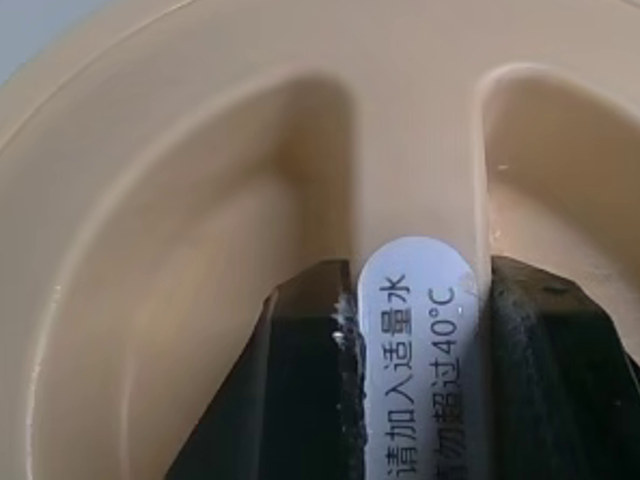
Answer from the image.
- Measure the straight-line distance from the surface at <490, 186> to the round cream lid near <78, 410>. Answer in centimeters.
- Roughly 6.1 cm
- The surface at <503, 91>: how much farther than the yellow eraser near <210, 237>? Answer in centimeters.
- Not found
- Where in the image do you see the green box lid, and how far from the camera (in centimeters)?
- Not in the image
- Looking at this photo, what's the depth of the white sticker? Answer in centimeters.
- Roughly 8.4 cm
- What is the depth value of the surface at <384, 433>? Answer in centimeters.
- Roughly 8.5 cm
